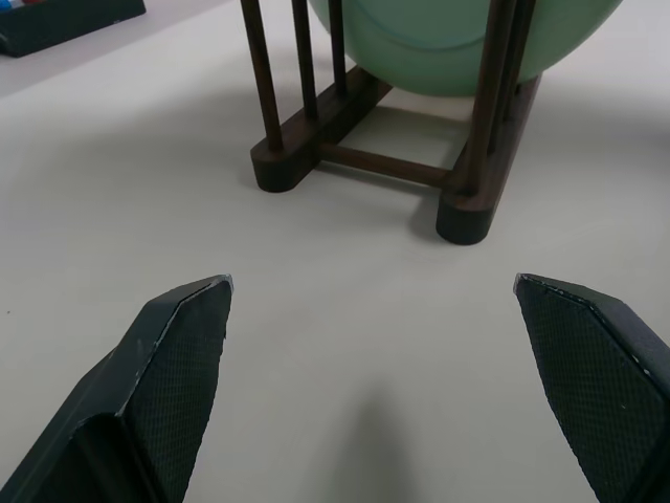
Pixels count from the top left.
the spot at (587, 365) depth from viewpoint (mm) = 74
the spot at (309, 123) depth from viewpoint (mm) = 241
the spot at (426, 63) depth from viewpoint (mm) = 236
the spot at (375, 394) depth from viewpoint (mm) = 135
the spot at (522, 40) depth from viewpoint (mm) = 195
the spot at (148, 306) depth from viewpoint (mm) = 75
